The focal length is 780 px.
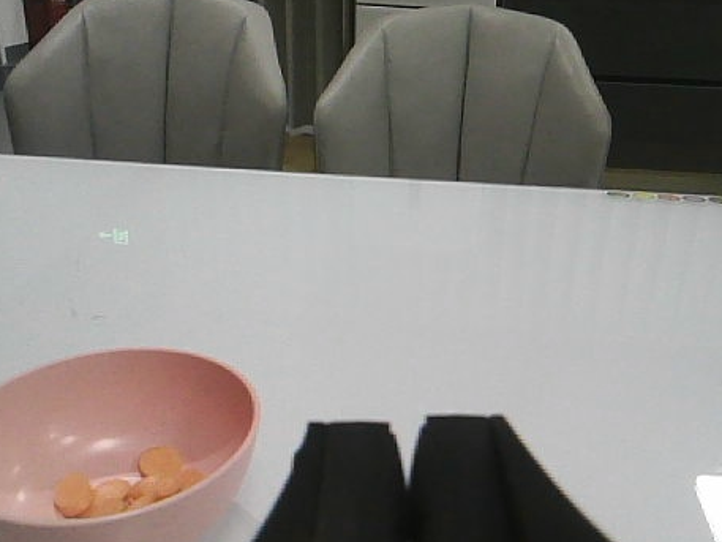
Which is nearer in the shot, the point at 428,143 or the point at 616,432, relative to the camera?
the point at 616,432

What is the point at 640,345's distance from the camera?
0.556 metres

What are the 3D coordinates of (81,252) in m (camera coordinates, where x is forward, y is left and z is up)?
(0.687, 0.242, 0.017)

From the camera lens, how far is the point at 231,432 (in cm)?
39.5

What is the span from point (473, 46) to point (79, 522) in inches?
44.87

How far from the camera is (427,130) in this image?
51.42 inches

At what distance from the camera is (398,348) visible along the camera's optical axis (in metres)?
0.543

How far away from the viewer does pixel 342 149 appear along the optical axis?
48.94 inches

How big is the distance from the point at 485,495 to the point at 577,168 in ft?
3.780

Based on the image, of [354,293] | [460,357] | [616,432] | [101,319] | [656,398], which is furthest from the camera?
[354,293]

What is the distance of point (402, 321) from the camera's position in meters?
0.581

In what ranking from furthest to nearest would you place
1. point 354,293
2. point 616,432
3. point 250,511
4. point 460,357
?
point 354,293, point 460,357, point 616,432, point 250,511

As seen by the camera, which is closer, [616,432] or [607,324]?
[616,432]

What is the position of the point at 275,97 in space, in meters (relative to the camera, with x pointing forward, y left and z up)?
(1.268, 0.138, 0.282)

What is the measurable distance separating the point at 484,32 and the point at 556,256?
701 mm

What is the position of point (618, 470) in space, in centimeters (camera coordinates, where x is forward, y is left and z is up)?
(42.5, -14.1, -10.9)

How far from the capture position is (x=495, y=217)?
2.618 ft

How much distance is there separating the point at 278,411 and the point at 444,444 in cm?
36.9

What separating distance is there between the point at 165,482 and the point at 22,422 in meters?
0.076

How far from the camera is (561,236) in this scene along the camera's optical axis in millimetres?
751

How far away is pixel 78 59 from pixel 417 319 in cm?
100.4

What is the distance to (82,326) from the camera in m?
0.564

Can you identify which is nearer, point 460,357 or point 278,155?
point 460,357
